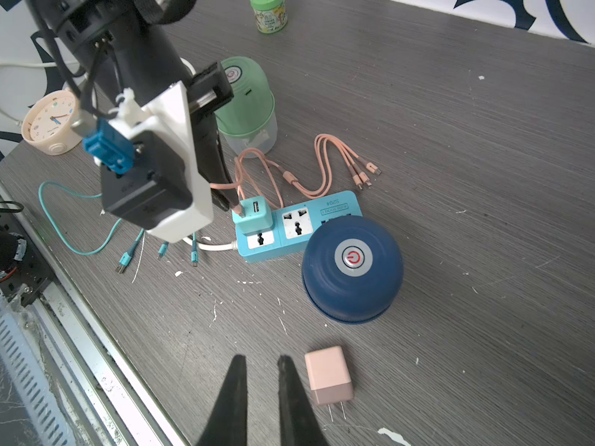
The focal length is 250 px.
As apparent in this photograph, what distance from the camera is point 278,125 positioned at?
0.413 metres

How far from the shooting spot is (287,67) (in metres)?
0.459

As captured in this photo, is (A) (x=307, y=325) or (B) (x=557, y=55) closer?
(A) (x=307, y=325)

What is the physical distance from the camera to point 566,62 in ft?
1.271

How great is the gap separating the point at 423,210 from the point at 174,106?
303 mm

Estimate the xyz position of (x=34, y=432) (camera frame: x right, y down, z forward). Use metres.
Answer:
(-0.338, 0.251, 0.285)

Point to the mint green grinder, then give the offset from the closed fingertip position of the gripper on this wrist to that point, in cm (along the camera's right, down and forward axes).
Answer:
(251, 100), offset (-4.9, -19.1, 20.7)

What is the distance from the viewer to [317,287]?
0.206 metres

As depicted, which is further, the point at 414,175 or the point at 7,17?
the point at 7,17

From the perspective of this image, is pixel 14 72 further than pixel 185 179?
Yes

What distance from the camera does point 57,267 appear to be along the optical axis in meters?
0.370

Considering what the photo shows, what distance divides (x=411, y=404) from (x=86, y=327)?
1.395 feet

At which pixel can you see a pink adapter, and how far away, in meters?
(327, 374), 0.256 meters

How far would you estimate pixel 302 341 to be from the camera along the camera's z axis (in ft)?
0.963

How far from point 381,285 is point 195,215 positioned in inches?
5.70

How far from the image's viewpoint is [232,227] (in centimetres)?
35.8

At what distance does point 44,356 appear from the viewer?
318 millimetres

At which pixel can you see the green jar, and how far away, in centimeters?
[269, 15], 46.3 centimeters

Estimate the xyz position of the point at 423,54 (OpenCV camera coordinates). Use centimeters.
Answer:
(20.2, -25.5, 42.9)

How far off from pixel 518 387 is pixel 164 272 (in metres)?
0.420
